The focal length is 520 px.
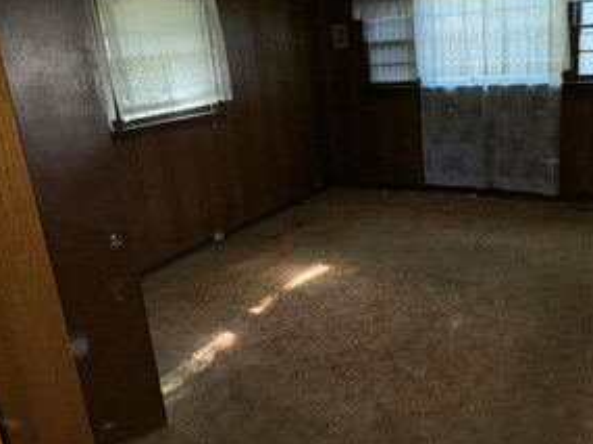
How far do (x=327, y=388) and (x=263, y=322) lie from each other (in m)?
0.77

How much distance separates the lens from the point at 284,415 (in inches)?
91.1

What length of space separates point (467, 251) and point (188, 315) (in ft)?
6.24

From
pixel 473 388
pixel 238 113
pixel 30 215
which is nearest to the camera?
pixel 30 215

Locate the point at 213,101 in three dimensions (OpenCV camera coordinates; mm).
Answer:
(-631, -1009, 4414)

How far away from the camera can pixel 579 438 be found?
6.13 feet

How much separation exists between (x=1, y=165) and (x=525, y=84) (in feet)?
13.0

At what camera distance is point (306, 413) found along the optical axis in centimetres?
230

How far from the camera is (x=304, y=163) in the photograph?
5383mm

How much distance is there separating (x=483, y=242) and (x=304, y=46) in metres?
2.74

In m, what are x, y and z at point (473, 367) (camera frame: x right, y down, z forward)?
(0.84, 0.67, 2.36)

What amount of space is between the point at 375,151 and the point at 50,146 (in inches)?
152

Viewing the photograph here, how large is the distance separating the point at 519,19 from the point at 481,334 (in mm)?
2801

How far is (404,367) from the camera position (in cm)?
246

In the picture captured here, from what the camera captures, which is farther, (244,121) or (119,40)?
(244,121)

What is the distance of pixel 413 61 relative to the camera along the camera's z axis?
474 centimetres

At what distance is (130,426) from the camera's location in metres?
2.33

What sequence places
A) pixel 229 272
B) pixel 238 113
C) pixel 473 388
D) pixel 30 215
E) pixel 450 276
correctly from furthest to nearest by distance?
pixel 238 113
pixel 229 272
pixel 450 276
pixel 473 388
pixel 30 215

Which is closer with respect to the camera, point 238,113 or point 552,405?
point 552,405

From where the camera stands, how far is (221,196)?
459cm

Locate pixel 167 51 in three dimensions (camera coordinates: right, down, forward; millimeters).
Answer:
(-909, -1287, 4036)

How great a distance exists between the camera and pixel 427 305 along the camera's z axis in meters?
2.97
